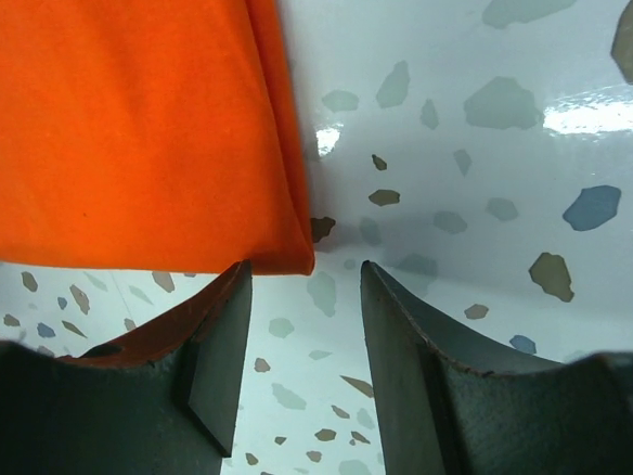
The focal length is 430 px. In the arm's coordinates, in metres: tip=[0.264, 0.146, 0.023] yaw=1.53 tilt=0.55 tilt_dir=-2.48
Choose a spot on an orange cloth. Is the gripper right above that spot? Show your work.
Orange cloth: pixel (125, 128)
Spot straight below the gripper: (307, 268)
Error right in the image ≈ -0.062 m
Error up in the image ≈ 0.048 m
Image right, in the arm's axes = (cos(yaw), sin(yaw)) = (cos(1.53), sin(1.53)) = (0.041, 0.999)
Image up, in the arm's axes = (-sin(yaw), cos(yaw)) = (-0.999, 0.041)
Move = error right × image right + error up × image up = -0.062 × (0.041, 0.999) + 0.048 × (-0.999, 0.041) = (-0.050, -0.060) m
Goal = tip + move = (0.264, 0.146) + (-0.050, -0.060) = (0.214, 0.086) m
Length of the move = √((-0.050)² + (-0.060)²) = 0.078 m
Lined up (within 0.02 m)? 0.078 ≥ 0.02, so no
